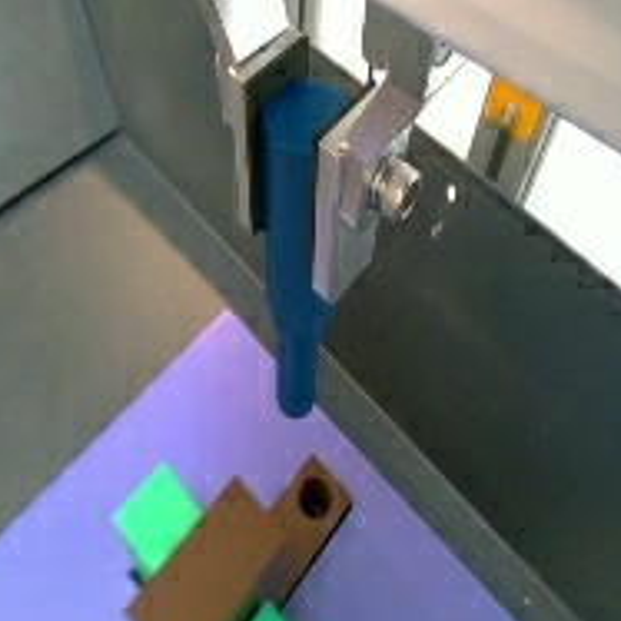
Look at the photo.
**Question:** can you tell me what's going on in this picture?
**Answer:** a gripper is holding a blue peg with a narrow tip above a purple surface, where there are brown and green blocks, one of them with a round hole.

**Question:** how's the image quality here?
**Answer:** a bit soft and low-res, with blown-out bright spots at the top

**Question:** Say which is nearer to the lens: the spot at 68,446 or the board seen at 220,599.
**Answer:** The board seen at 220,599 is closer.

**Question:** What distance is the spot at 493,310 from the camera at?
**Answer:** Close to 0.320 meters.

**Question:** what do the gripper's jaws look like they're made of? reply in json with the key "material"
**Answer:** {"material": "metal"}

